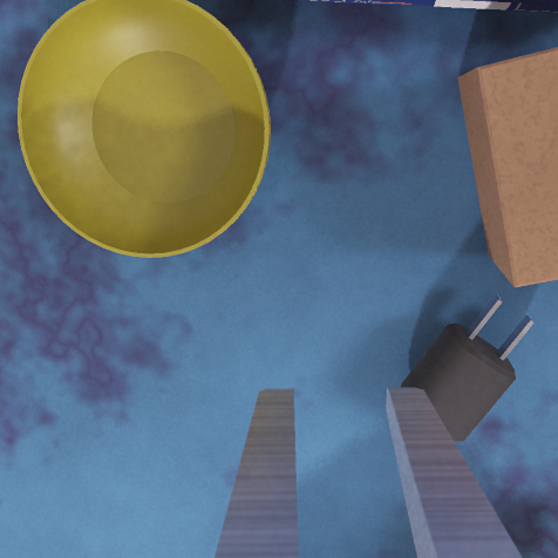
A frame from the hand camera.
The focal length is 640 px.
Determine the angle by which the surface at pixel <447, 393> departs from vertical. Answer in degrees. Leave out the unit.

85

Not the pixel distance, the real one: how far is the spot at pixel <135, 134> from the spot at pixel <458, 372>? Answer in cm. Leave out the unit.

13.9

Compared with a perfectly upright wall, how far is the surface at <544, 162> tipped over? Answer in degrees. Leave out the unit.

90

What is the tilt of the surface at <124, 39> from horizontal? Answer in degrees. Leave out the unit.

37

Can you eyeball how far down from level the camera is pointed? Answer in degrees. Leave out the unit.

74

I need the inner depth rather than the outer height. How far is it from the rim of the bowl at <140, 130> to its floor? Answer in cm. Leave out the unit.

2.2

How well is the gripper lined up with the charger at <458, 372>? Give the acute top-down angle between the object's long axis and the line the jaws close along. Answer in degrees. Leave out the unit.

57

